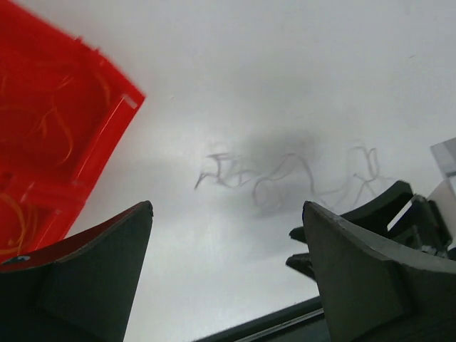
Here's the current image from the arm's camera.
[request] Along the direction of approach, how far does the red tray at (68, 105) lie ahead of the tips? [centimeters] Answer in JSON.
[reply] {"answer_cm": 14.3}
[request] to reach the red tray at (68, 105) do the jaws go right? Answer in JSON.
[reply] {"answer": false}
